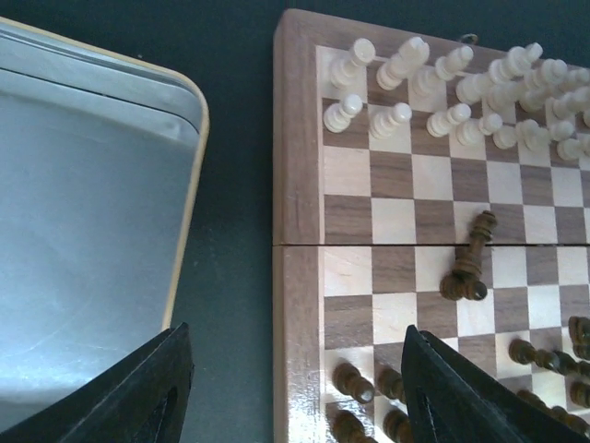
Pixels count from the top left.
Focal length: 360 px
| lateral correction for the small dark pawn at (351, 383) (inches; count left as positive) | -1.1 |
| approach-axis distance from the jaw tips to the board at (373, 216) (inches) | 5.1 |
| Image up/down needed from the tool axis for the small dark pawn at (351, 383) | down |
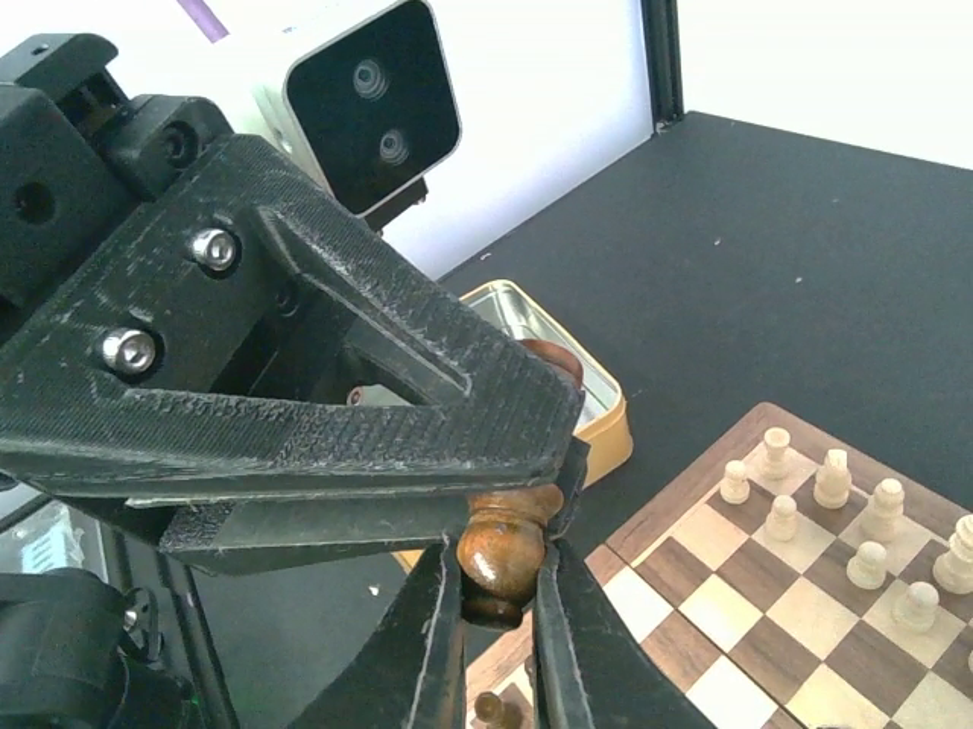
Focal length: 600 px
| lateral correction for the board at (754, 621) (inches; count left as positive) | -5.2 |
| approach-axis distance from the jaw tips to the board at (754, 621) (inches) | 5.5 |
| Image up/down needed from the tool axis for the board at (754, 621) | down |
